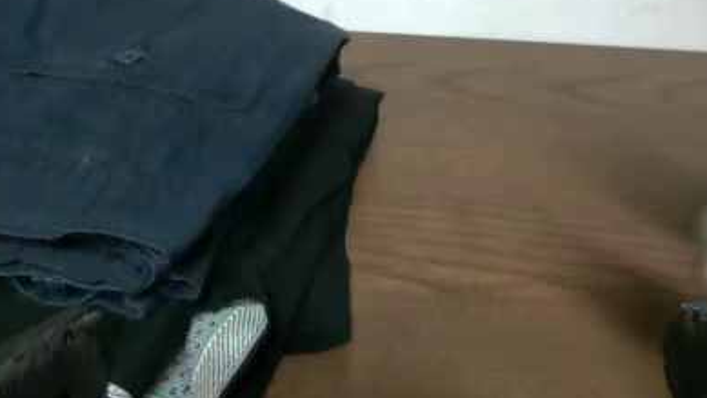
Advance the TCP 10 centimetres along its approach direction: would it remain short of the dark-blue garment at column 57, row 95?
yes

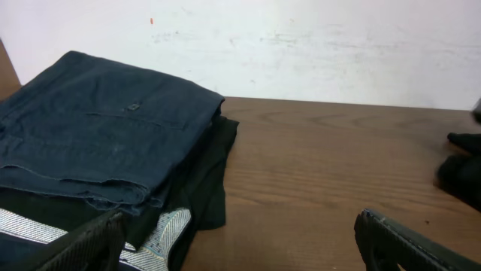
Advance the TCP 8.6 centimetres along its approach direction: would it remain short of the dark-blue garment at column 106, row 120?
yes

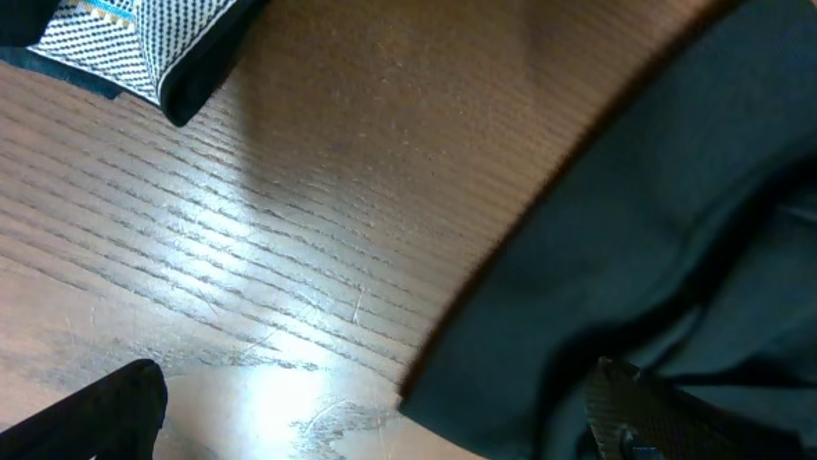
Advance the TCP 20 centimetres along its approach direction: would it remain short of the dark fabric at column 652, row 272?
no

